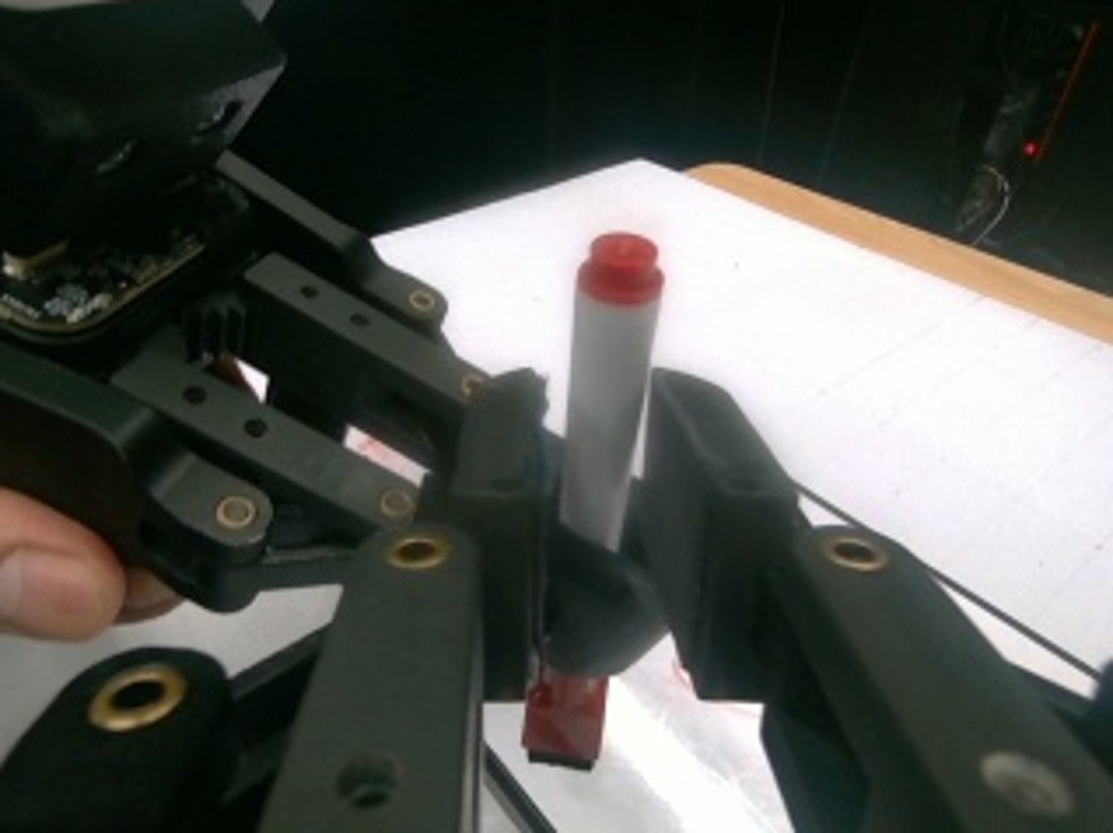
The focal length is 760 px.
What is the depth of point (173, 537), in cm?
9.1
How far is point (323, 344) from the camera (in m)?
0.122
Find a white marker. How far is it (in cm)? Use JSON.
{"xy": [617, 306], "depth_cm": 9.2}
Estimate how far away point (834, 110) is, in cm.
134.3
